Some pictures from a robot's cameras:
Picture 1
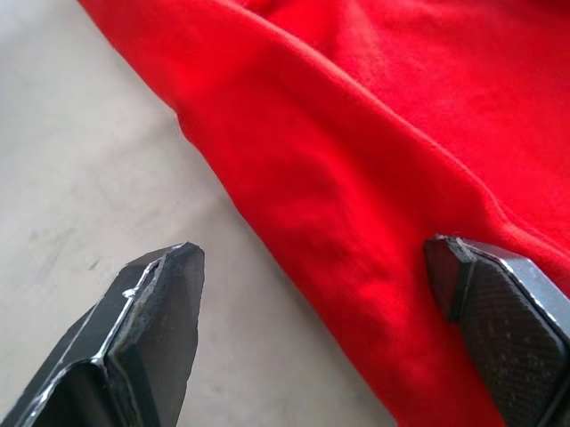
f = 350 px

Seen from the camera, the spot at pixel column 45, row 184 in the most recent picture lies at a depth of 142 millimetres.
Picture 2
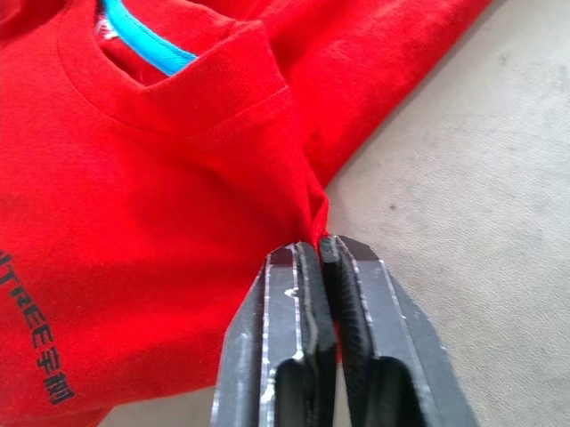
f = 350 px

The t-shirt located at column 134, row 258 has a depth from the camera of 107 millimetres.
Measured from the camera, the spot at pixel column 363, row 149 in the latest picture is 113 millimetres away.
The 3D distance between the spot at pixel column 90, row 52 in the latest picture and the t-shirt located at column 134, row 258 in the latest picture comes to 81 millimetres.
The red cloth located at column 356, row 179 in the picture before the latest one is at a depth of 107 millimetres.
